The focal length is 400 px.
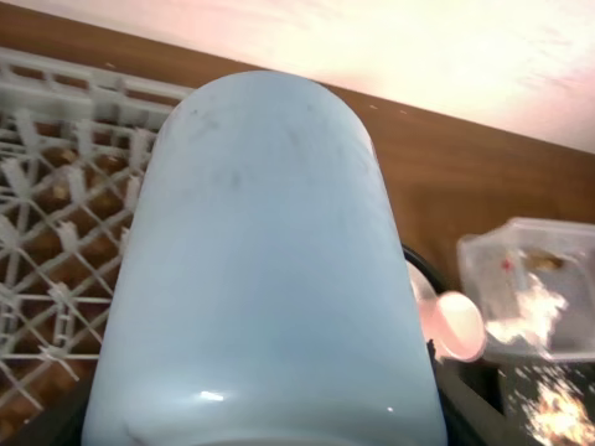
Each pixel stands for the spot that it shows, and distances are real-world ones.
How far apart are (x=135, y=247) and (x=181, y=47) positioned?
1.813ft

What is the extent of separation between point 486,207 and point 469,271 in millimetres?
144

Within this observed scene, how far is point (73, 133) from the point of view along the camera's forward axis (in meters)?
0.44

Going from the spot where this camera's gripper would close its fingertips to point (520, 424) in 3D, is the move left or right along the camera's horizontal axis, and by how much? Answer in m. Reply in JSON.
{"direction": "right", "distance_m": 0.044}

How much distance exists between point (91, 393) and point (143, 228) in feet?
0.11

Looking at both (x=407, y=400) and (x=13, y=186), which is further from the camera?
(x=13, y=186)

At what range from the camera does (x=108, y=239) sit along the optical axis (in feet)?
1.40

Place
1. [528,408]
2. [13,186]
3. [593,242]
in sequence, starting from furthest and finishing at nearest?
[593,242] > [13,186] > [528,408]

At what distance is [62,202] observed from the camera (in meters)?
0.41

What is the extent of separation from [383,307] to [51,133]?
478mm

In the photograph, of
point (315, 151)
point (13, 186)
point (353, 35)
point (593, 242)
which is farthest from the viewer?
point (593, 242)

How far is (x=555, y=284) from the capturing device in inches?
28.32

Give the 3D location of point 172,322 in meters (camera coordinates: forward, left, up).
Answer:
(0.066, 0.021, -0.017)

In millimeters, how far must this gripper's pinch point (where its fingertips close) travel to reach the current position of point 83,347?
367

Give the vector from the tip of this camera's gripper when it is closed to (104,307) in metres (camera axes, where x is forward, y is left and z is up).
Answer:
(0.310, 0.193, -0.055)

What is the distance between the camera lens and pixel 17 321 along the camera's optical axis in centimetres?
36.3

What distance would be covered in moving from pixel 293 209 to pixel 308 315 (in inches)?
0.85

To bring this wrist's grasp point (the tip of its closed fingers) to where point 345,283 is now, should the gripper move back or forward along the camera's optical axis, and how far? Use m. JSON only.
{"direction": "back", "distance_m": 0.022}

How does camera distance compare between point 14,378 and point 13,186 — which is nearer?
point 14,378

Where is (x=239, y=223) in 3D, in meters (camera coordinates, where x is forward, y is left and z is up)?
(0.075, 0.011, 0.000)

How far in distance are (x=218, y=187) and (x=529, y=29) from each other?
2.139ft

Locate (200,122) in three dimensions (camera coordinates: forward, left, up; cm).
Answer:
(9.6, 2.4, 2.5)

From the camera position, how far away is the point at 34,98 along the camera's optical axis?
16.00 inches

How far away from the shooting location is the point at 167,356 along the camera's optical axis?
62mm

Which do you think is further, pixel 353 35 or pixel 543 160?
pixel 543 160

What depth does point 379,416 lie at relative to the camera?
6.3 cm

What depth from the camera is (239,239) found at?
0.239 feet
